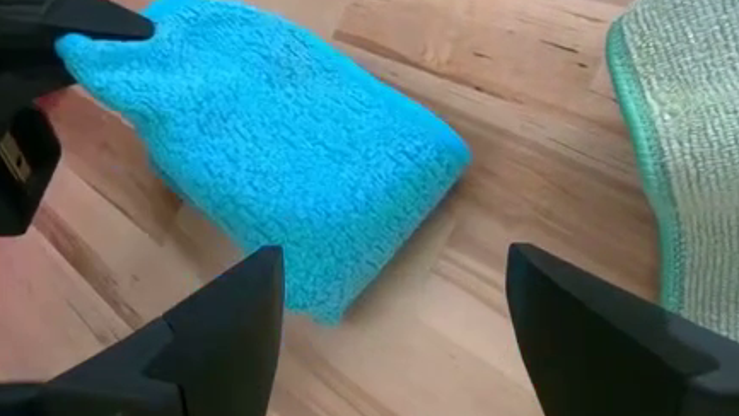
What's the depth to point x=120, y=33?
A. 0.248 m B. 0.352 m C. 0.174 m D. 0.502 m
C.
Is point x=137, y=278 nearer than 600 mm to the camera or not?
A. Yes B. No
A.
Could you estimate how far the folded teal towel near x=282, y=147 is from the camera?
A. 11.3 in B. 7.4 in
B.
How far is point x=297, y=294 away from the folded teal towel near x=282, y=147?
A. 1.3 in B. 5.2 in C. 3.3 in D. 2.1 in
D.
